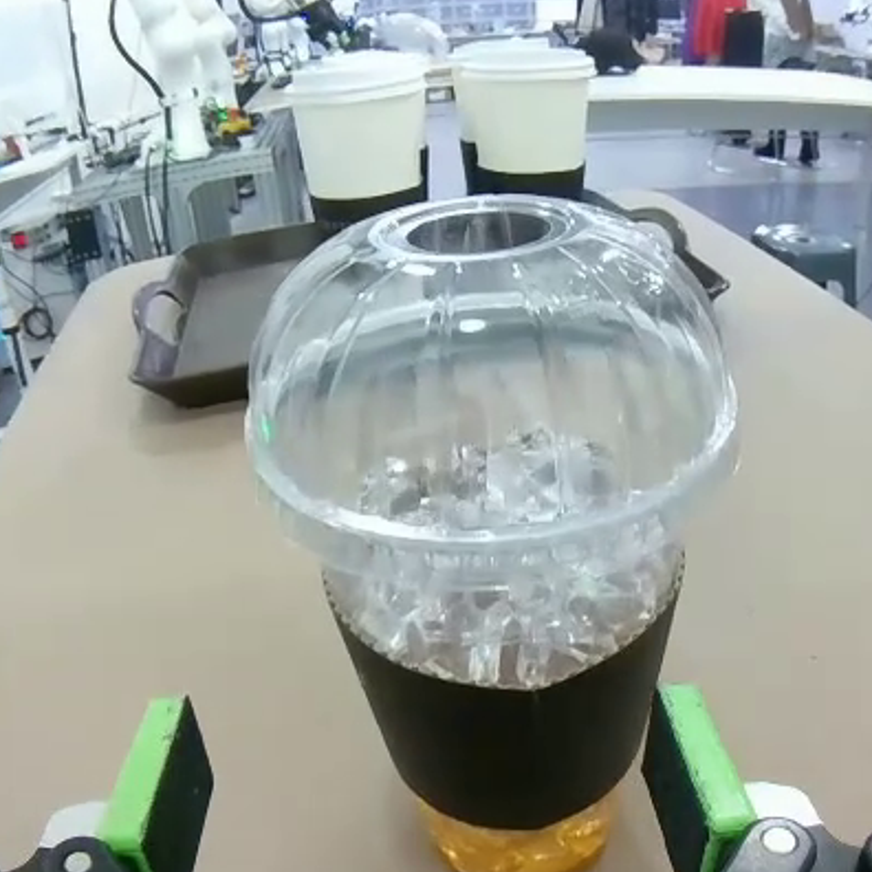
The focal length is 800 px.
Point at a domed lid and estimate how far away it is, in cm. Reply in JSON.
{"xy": [492, 388], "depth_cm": 11.8}
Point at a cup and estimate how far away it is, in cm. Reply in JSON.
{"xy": [525, 91], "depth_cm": 47.2}
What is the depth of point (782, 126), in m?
1.823
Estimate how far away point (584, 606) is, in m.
0.132
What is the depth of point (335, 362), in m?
0.124
